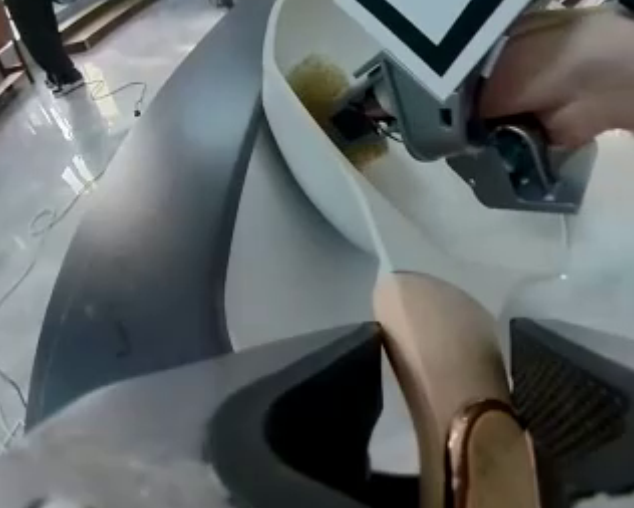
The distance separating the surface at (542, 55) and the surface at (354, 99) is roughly 94 millimeters.
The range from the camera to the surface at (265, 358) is 89 millimeters.
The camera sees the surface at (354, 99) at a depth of 142 millimeters.
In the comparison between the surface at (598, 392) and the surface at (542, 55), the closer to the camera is the surface at (598, 392).
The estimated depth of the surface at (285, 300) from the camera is 145 millimeters.
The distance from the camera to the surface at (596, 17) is 53 millimeters.
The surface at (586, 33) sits 58 millimeters from the camera.
